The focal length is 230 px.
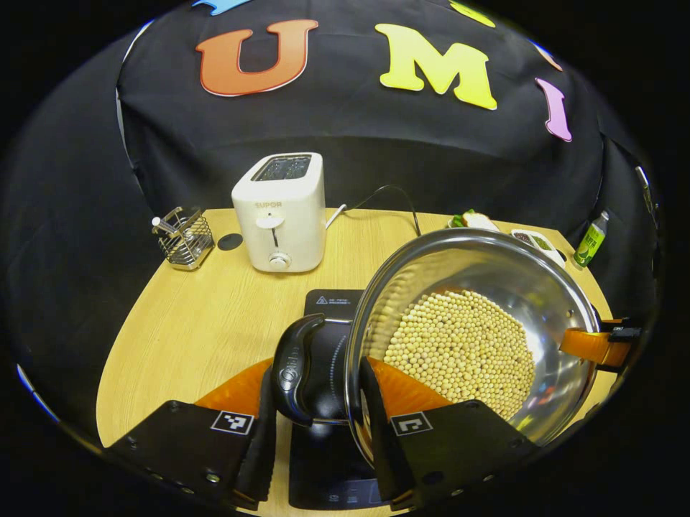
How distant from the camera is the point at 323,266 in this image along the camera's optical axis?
14.58 inches

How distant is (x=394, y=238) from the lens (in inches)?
17.44

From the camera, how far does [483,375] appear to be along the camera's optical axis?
6.47 inches

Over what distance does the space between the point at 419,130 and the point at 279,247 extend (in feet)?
1.490

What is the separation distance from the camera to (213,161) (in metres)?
0.459

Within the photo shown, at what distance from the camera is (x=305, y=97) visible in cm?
38.5

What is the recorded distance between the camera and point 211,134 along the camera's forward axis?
407 millimetres

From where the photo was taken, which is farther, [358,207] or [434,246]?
[358,207]

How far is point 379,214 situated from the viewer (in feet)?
1.686

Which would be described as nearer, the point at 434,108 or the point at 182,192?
the point at 434,108

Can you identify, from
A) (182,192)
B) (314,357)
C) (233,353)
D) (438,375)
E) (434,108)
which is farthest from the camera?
(182,192)

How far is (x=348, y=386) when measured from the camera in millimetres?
109

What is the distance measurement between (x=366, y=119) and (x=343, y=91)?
95 mm

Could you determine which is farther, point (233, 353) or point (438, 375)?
point (233, 353)

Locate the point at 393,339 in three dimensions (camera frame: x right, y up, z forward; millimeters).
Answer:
(45, -83, 195)

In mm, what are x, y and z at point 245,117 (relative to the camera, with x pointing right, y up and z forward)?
(-220, 371, 395)

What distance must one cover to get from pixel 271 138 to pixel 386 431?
22.64 inches

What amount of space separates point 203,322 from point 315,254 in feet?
0.658

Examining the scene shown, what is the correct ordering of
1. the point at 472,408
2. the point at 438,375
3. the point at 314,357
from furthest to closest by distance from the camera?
the point at 314,357 > the point at 438,375 > the point at 472,408

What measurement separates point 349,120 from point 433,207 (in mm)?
345

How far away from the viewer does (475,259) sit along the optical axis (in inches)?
8.52

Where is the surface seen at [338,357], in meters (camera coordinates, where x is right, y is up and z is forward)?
(-0.005, -0.108, 0.200)

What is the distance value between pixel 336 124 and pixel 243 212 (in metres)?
0.347
